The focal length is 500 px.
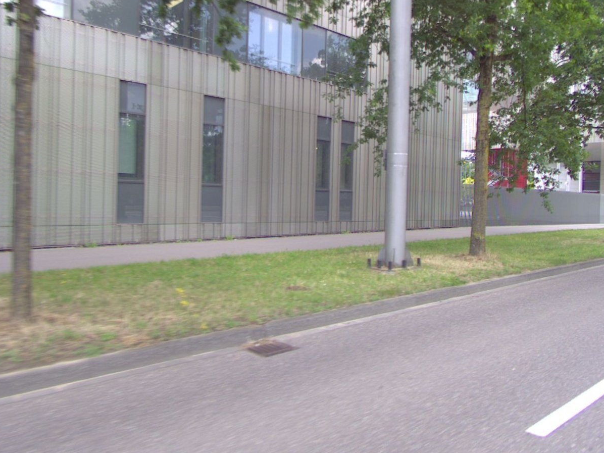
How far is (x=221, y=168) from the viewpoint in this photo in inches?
597

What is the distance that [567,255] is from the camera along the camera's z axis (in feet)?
44.0

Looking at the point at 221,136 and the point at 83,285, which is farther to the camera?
the point at 221,136

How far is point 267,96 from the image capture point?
53.0 ft

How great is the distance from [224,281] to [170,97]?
7423mm

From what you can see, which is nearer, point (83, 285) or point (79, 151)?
point (83, 285)

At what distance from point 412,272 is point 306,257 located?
10.2ft

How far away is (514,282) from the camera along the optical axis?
394 inches

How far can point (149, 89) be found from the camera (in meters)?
13.3

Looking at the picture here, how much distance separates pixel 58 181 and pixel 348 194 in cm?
1069

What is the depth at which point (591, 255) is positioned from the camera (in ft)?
45.3

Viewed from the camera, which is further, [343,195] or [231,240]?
[343,195]

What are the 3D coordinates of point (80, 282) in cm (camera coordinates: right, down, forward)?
(-352, 85, 780)

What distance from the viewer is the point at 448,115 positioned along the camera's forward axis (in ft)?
78.1

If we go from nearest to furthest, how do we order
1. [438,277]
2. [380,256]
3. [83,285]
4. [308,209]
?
[83,285], [438,277], [380,256], [308,209]

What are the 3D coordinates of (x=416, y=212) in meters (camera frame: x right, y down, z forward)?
(5.00, -0.62, 22.36)

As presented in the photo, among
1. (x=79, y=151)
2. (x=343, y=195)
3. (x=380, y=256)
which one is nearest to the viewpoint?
(x=380, y=256)

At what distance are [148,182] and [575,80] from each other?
1465cm

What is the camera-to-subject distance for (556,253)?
14079mm

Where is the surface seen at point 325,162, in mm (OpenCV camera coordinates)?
(869, -2272, 18560)

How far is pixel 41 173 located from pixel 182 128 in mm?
4034

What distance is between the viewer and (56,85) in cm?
1161

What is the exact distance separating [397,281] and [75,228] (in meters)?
8.13
